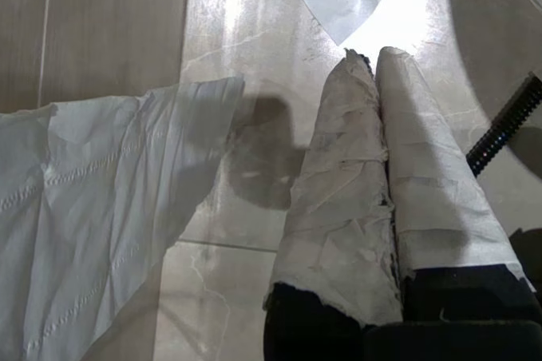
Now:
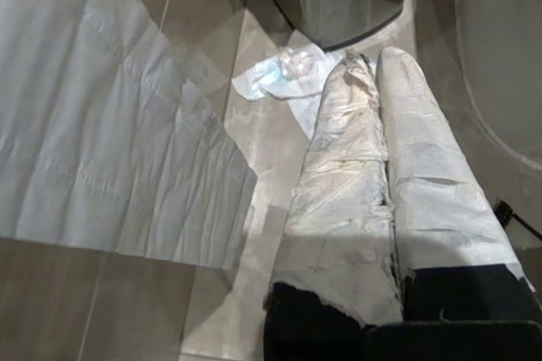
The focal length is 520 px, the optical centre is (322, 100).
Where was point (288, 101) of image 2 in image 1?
out of view
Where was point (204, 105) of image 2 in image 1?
[105, 104]
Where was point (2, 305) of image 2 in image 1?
out of view
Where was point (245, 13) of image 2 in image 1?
out of view
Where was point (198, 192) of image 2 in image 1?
[123, 213]
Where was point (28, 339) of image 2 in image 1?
out of view
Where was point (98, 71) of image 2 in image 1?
out of view
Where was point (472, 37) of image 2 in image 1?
out of view
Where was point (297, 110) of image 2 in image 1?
out of view
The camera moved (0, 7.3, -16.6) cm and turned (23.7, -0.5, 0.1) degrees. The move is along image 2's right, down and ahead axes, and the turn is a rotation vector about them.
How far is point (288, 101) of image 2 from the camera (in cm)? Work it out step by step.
Same point in image 1: out of view, so can't triangulate
Estimated depth ≈ 77.6 cm
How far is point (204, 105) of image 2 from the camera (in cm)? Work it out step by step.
Same point in image 1: (105, 104)
Lens distortion: small
With the camera's turn undone = (105, 104) rotated by (-23.7, 0.5, -0.1) degrees = (90, 333)
Parallax in y = 333 − 105 = 228 px
Pixels from centre = 333 − 100 = 233 px
Depth = (focal length × move down − pixels from centre × move ahead) ÷ parallax = (520 × 7.3 − 233 × (-16.6)) ÷ 228 = (3796 − (-3867.8)) ÷ 228 = 7663.8 ÷ 228 = 33.6 cm
